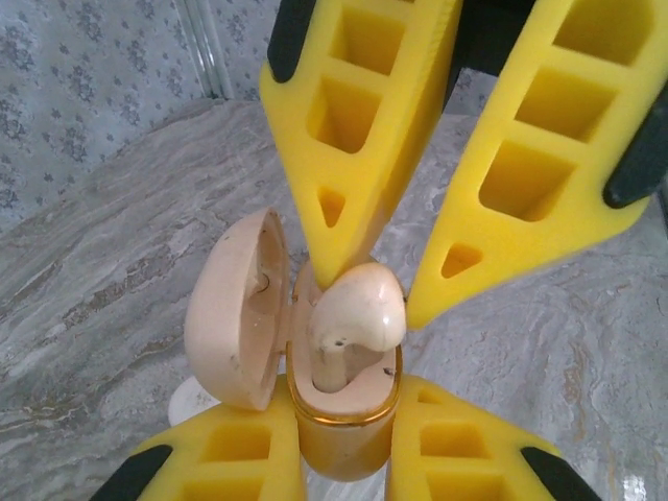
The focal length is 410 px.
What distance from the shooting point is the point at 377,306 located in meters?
0.06

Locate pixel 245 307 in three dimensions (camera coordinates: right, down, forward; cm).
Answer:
(-1.4, 0.9, 6.7)

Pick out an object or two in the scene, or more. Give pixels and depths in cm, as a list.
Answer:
- open case (339, 449): 7.3 cm
- earbud (355, 313): 6.4 cm
- lid (235, 313): 6.4 cm

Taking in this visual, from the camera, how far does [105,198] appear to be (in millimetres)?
522

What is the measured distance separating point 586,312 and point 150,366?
1.168 feet

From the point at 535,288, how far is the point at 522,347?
6.5cm

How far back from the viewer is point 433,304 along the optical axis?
0.223 ft

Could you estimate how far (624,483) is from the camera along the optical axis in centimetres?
24.0

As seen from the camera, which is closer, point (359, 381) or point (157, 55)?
point (359, 381)

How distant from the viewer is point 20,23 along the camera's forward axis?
0.49 meters

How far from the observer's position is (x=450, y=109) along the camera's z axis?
25.21 inches

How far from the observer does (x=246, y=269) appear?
6.9 centimetres

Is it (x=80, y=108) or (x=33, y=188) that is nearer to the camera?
(x=33, y=188)

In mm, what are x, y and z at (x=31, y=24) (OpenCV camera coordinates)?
(-371, -279, 501)

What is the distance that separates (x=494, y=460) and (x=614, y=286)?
36.0cm

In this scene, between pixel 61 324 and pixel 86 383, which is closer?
pixel 86 383

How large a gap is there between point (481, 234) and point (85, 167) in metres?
0.67

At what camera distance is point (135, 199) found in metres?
0.51
